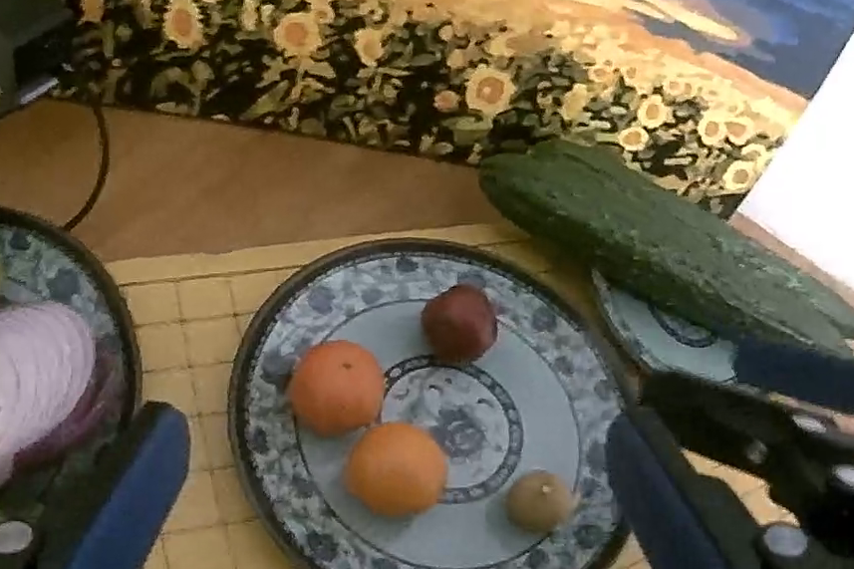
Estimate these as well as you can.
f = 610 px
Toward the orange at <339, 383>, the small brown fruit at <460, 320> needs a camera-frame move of 0.046 m to the left, 0.018 m down and 0.035 m back.
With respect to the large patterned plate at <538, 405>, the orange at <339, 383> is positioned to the left in the frame.
